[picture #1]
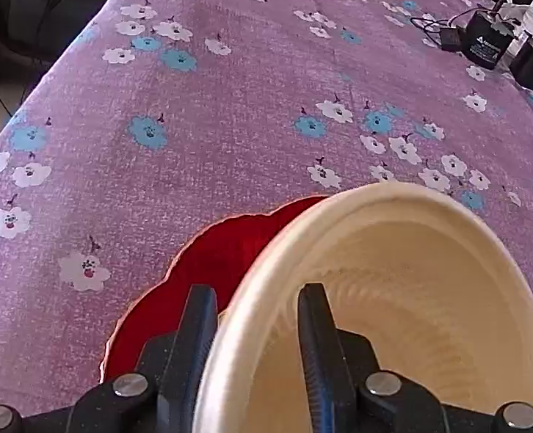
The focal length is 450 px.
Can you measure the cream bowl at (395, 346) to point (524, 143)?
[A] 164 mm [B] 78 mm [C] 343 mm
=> C
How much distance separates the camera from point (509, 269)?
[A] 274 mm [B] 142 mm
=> B
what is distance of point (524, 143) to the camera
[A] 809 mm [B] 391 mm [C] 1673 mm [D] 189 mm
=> B
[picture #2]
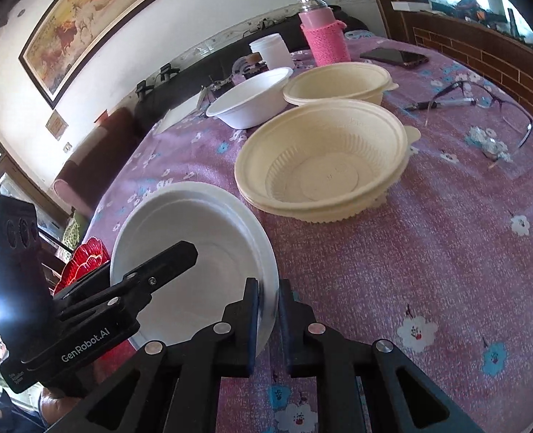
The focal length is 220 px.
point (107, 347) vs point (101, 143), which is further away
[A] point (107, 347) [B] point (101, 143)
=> B
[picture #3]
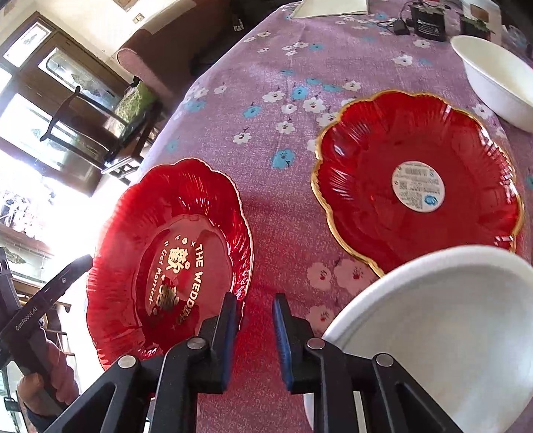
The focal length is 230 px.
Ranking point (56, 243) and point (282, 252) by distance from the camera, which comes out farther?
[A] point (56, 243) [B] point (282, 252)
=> A
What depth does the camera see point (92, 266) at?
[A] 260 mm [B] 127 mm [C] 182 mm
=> C
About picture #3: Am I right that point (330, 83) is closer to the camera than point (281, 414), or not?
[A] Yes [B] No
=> B
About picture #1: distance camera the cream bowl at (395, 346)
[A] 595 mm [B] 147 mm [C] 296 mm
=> B
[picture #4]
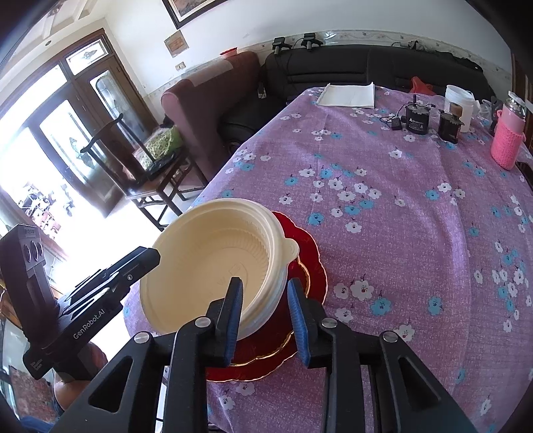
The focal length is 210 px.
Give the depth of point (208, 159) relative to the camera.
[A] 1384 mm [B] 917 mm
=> A
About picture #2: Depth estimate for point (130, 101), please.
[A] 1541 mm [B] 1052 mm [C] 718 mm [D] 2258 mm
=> A
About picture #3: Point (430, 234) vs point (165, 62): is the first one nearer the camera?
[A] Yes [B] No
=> A
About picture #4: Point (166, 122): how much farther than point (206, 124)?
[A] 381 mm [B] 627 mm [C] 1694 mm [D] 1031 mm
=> D
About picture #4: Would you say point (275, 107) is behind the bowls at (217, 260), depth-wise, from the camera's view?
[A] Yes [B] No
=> A
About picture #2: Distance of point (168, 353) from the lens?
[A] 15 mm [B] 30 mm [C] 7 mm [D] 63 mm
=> D
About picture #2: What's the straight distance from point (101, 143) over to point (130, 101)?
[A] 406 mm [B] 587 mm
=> B
